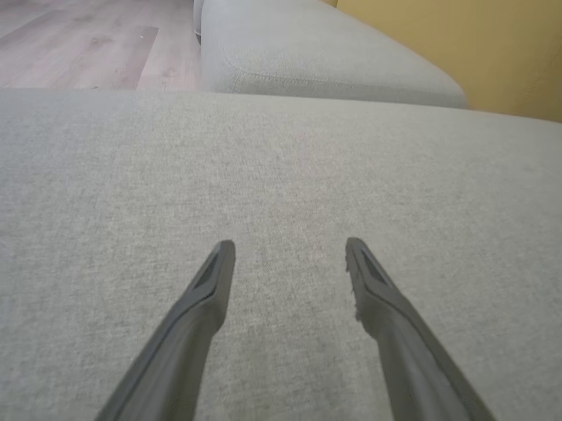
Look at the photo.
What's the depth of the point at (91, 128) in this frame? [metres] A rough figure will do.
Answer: 0.21
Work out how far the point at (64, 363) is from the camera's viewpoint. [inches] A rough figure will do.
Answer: 4
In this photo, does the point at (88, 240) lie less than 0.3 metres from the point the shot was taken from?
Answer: Yes
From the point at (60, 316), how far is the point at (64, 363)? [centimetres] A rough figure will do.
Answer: 2
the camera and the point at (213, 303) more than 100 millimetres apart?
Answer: No
